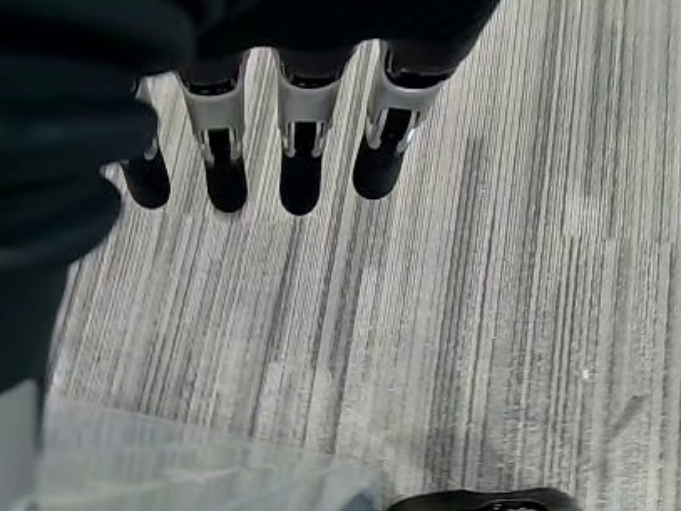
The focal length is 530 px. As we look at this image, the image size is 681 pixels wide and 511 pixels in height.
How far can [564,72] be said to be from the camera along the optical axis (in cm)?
68.8

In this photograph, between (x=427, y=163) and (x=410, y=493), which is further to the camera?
(x=427, y=163)

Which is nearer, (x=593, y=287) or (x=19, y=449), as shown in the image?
(x=19, y=449)

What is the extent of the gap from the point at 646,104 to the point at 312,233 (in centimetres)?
38.1

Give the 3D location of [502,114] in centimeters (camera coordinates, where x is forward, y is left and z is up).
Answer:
(68.1, -18.0, 15.7)

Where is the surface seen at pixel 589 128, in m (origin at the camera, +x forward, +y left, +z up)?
(0.663, -0.266, 0.134)

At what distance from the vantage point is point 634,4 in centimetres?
70.5

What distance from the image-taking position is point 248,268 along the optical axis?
65.3 cm

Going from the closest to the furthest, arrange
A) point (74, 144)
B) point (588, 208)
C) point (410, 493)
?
point (74, 144) < point (410, 493) < point (588, 208)

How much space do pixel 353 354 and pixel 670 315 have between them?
0.310 meters

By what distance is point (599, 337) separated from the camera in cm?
58.6

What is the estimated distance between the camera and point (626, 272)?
1.986 feet

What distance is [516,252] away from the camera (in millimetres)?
625

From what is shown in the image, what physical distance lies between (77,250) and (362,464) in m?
0.553

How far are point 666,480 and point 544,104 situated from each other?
16.27 inches

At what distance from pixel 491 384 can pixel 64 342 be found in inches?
20.86

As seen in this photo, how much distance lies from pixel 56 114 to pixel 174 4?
0.018 m

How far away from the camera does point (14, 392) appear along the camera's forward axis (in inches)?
2.31

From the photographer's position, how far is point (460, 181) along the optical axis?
659 millimetres

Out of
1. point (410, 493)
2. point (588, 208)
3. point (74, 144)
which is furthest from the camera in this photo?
point (588, 208)

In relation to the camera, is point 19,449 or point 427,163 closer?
point 19,449

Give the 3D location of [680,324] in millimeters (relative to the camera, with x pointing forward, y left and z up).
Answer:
(582, -329, -72)

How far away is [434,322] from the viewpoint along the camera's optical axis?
0.608 m
